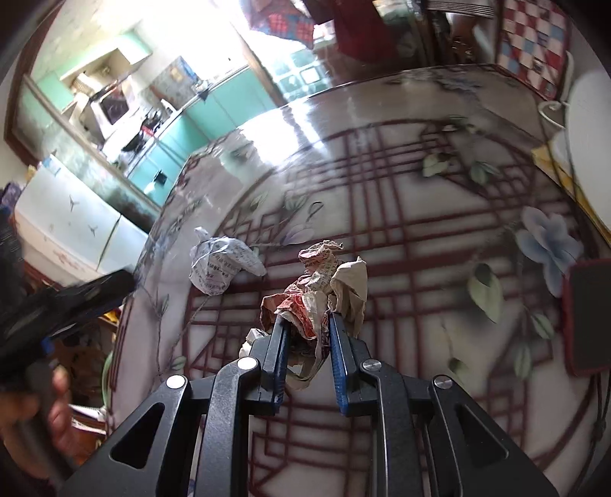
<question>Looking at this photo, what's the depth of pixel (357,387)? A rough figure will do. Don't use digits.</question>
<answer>seven centimetres</answer>
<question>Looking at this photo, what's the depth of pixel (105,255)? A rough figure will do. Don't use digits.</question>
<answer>one hundred twenty-two centimetres</answer>
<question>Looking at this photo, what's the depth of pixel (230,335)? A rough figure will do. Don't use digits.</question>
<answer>twenty-one centimetres</answer>
